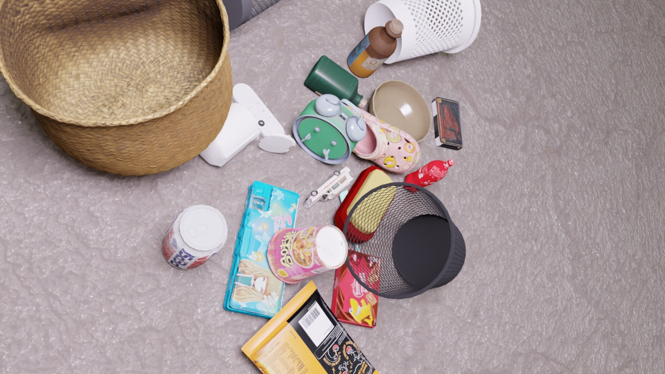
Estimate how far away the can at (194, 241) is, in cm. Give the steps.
Opposite edges: (164, 237), (227, 237)
Actual size ≈ 9.5 cm
Size in pixels = 227 - 164 = 63 px
Focal length ≈ 480 px
Depth = focal length * actual size / size in pixels = 480 * 9.5 / 63 = 72.4 cm
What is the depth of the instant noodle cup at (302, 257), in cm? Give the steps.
Opposite edges: (266, 253), (347, 253)
Actual size ≈ 13.4 cm
Size in pixels = 347 - 266 = 81 px
Depth = focal length * actual size / size in pixels = 480 * 13.4 / 81 = 79.4 cm
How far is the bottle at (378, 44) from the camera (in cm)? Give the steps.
Opposite edges: (401, 22), (351, 72)
Actual size ≈ 15.0 cm
Size in pixels = sqrt((401 - 351)^2 + (72 - 22)^2) = 71 px
Depth = focal length * actual size / size in pixels = 480 * 15.0 / 71 = 101.4 cm
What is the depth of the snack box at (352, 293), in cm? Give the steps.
Opposite edges: (344, 264), (344, 322)
Actual size ≈ 11.0 cm
Size in pixels = 322 - 264 = 58 px
Depth = focal length * actual size / size in pixels = 480 * 11.0 / 58 = 91.0 cm
